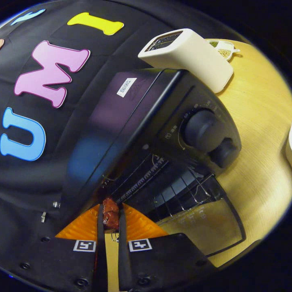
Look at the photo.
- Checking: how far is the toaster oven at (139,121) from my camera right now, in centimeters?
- Its depth is about 9.3 centimeters.
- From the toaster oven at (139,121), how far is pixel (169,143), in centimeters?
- Just about 3.2 centimeters.
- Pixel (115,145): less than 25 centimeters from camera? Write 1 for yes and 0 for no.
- 1
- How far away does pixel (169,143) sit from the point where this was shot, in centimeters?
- It's about 10.6 centimeters away.
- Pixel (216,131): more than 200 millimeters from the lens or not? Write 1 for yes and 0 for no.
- 0
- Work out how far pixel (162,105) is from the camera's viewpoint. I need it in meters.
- Roughly 0.085 meters.
